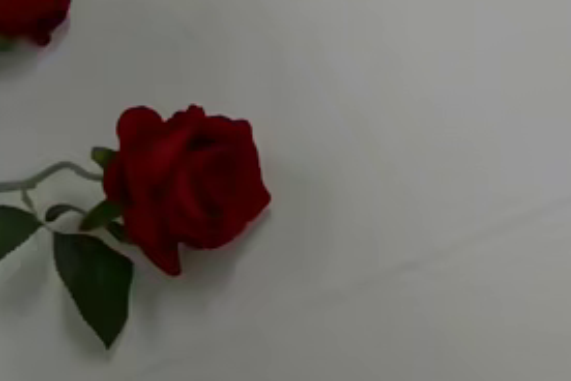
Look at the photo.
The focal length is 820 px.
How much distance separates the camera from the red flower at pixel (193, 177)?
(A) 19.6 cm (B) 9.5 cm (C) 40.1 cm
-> C
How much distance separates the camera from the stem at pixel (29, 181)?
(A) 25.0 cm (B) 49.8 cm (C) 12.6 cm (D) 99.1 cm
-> B
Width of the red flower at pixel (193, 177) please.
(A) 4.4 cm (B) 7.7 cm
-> B
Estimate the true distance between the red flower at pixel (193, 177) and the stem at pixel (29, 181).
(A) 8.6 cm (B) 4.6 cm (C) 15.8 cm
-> C
